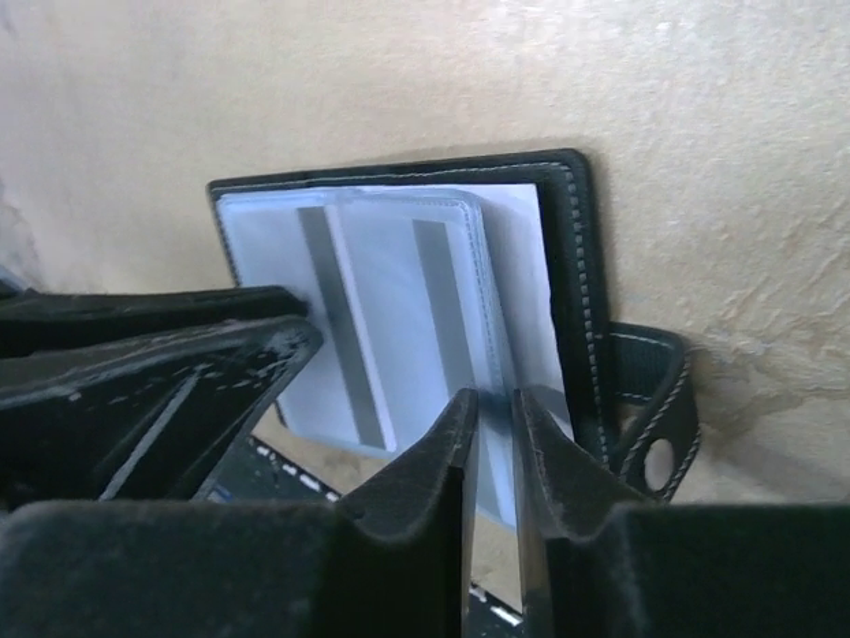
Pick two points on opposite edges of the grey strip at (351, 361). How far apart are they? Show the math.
Physical span ~ 8.1 cm
Edges: (310, 208), (374, 446)
Span in the image = sqrt((374 - 310)**2 + (446 - 208)**2) = 246 px
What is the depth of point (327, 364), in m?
0.202
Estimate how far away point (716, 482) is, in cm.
14.2
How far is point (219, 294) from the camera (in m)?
0.182
